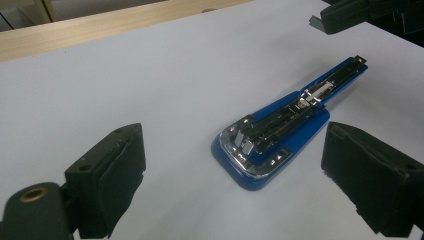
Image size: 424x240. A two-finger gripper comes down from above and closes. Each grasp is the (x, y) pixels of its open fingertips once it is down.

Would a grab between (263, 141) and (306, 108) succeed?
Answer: No

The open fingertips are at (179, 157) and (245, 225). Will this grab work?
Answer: No

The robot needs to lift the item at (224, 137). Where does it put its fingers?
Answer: [[275, 92], [330, 135]]

